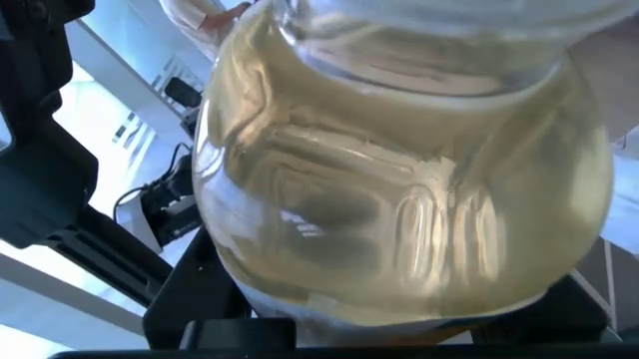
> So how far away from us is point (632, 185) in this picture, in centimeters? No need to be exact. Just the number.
40
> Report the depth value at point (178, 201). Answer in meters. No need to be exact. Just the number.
0.68
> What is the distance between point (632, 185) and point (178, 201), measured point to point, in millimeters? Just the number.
746
